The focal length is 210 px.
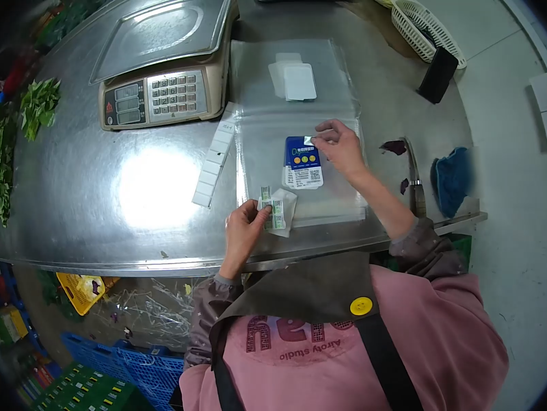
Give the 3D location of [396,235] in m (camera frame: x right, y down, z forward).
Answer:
(0.210, 0.050, 0.312)

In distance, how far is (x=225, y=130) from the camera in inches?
16.24

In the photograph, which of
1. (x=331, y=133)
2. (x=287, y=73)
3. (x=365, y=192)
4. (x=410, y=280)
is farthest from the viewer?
(x=287, y=73)

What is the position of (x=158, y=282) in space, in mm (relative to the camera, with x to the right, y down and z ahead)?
(-781, 520, 1202)

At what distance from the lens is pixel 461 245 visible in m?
0.491

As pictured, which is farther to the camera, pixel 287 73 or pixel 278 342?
pixel 287 73

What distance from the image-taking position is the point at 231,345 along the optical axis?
0.667 feet

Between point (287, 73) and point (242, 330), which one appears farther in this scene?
point (287, 73)

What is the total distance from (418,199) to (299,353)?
425mm

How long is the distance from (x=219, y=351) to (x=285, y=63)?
0.552 m

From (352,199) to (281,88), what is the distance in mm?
283

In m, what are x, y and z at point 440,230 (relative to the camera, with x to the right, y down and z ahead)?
(0.420, 0.059, 0.401)

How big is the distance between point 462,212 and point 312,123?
1.642 feet

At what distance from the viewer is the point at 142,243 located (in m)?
0.419

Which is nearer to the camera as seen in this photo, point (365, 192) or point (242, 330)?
point (242, 330)

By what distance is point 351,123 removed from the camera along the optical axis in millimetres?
401

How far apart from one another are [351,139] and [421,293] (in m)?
0.254

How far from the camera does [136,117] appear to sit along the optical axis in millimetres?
367

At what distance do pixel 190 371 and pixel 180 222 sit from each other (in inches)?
11.80

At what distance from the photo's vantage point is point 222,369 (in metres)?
0.184

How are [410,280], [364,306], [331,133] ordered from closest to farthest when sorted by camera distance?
[364,306], [410,280], [331,133]

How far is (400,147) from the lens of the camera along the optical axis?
16.15 inches

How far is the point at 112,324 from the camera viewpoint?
121.7 cm
